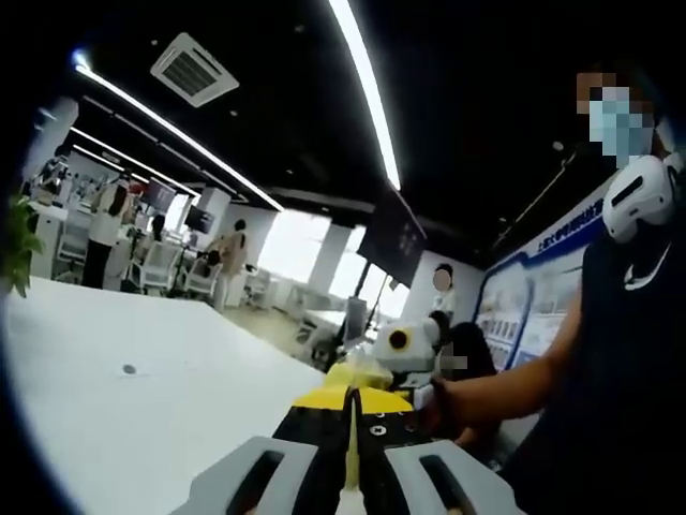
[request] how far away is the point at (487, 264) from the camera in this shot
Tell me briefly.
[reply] 408 centimetres or so.
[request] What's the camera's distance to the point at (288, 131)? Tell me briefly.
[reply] Approximately 260 centimetres.
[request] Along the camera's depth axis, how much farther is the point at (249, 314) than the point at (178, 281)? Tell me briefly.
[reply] 127 centimetres farther.
